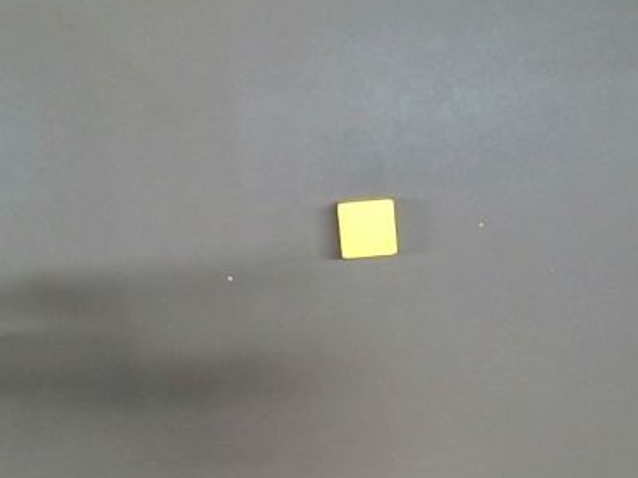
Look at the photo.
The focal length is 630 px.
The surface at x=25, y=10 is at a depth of 58.7 cm.
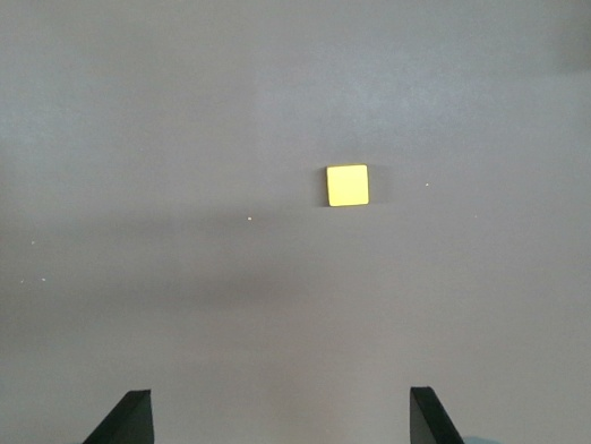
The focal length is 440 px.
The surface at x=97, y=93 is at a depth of 58.9 cm.
